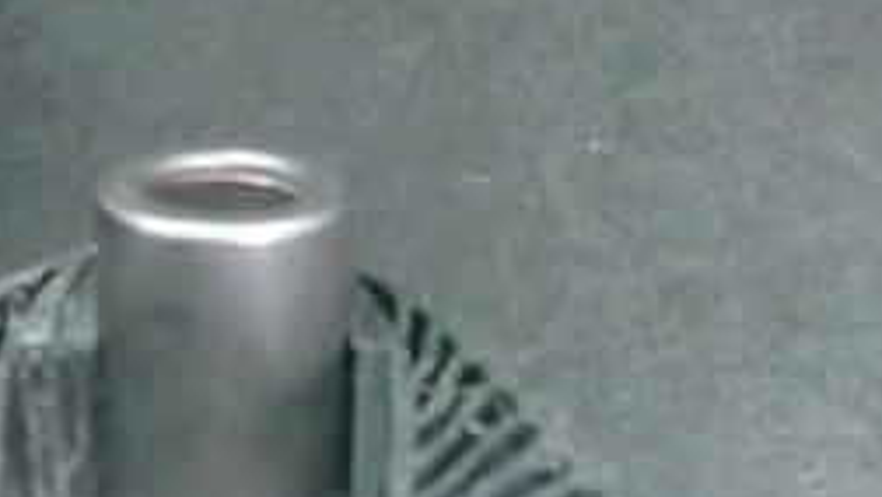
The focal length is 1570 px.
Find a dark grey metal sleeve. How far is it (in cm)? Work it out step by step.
Position in the image: (222, 456)
Edges: (99, 418), (348, 418)
Size in pixels = 348 − 99 = 249 px
True size ≈ 1.9 cm
Distance = focal length × true size ÷ size in pixels = 1570 × 1.9 ÷ 249 = 12.0 cm
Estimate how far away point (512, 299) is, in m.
0.199
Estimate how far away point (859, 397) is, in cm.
19.7
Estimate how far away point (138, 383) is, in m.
0.118
